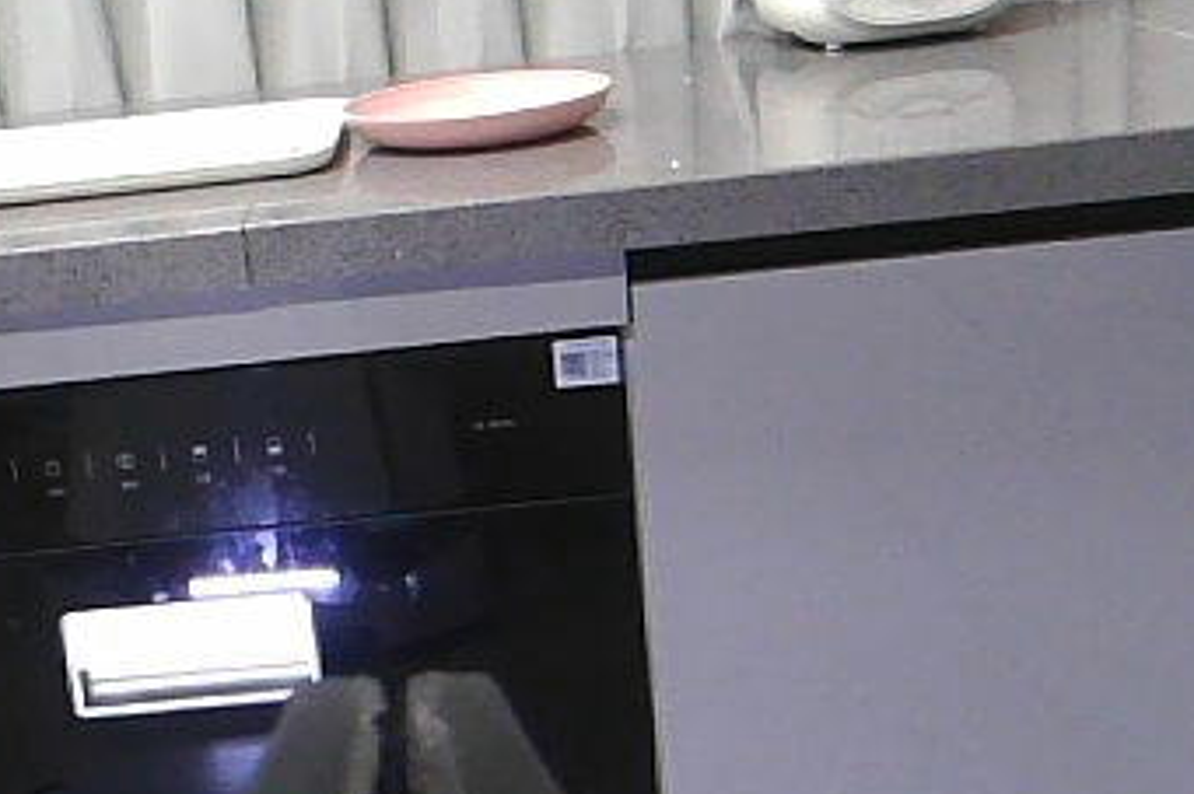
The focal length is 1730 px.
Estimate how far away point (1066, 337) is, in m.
1.050
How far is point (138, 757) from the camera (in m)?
1.168
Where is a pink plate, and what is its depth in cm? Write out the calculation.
Position in the image: (488, 110)
Opposite edges: (352, 123), (603, 98)
Apparent span = √((603 - 352)² + (123 - 98)²) = 252 px
Actual span ≈ 19.0 cm
Depth = focal length × actual span / apparent span = 1730 × 19.0 / 252 = 130.4 cm
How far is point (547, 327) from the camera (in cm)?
107.6
